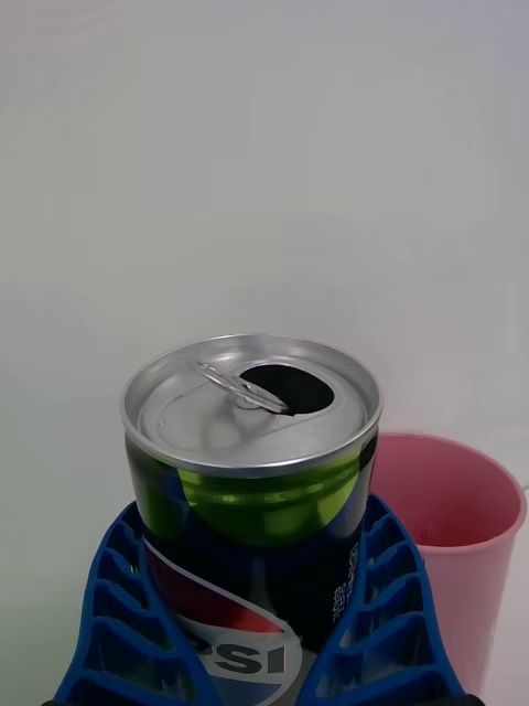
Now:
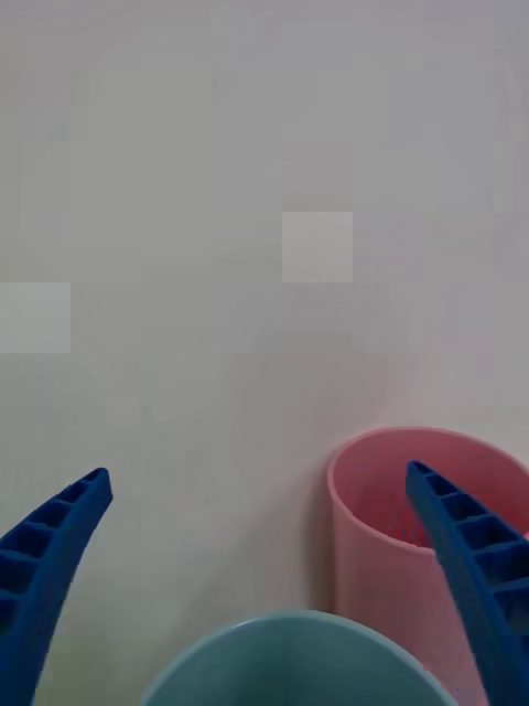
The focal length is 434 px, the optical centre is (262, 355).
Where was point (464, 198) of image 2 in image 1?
[453, 213]
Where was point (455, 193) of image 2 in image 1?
[445, 209]
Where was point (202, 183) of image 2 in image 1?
[206, 191]
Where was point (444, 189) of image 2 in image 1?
[434, 204]
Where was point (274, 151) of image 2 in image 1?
[276, 163]
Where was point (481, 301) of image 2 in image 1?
[467, 313]
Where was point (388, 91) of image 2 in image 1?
[383, 111]
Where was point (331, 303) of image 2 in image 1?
[325, 309]
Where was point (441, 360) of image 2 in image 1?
[429, 368]
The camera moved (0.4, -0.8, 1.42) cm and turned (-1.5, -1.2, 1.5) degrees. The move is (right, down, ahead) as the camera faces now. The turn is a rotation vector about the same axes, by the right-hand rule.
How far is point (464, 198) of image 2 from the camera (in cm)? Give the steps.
Same point in image 1: (453, 213)
Lens distortion: small
Without the rotation = (453, 213) rotated by (1.5, 1.2, -1.5) degrees = (462, 194)
Disparity in y = 194 - 198 = -4 px, too small to triangulate
Depth: about 40.8 cm
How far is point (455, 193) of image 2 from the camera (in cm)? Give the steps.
Same point in image 1: (445, 209)
Lens distortion: small
Without the rotation = (445, 209) rotated by (1.5, 1.2, -1.5) degrees = (453, 190)
Disparity in y = 190 - 193 = -3 px, too small to triangulate
Depth: about 40.0 cm
